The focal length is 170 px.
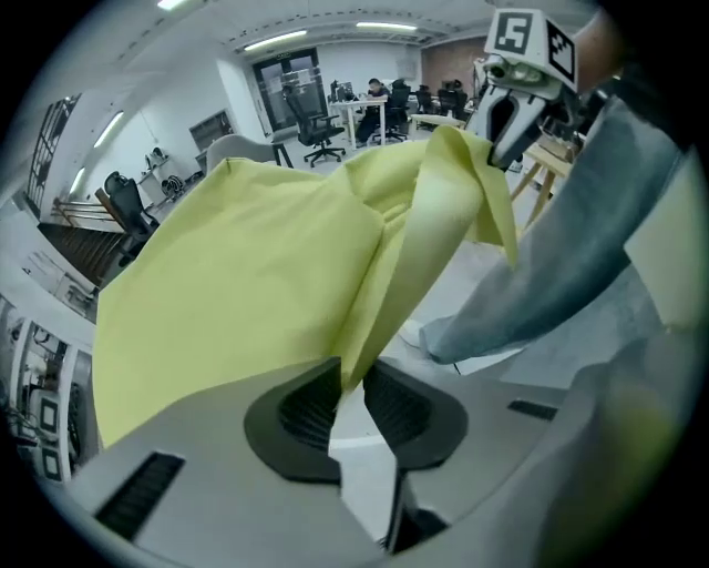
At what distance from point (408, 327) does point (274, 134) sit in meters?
6.20

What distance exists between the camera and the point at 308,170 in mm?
2018

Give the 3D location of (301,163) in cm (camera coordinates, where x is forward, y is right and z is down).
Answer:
(222.9, -77.2, -177.9)

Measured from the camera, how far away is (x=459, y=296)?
32.70 inches

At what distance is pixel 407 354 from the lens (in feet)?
2.28

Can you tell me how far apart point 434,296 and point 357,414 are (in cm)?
69.2

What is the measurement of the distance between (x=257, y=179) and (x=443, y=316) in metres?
0.92

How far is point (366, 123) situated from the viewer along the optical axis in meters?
2.15

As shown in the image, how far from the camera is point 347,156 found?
2.14 m

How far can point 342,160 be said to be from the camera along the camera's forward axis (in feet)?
6.85

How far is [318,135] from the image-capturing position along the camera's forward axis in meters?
1.72

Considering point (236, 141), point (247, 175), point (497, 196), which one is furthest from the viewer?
point (236, 141)

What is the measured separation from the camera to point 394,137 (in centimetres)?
240.9

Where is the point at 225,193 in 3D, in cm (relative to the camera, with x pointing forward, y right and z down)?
(27.4, -26.1, -17.6)

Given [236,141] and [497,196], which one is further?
[236,141]

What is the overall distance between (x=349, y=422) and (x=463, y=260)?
1.10 m

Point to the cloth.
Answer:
[244,277]
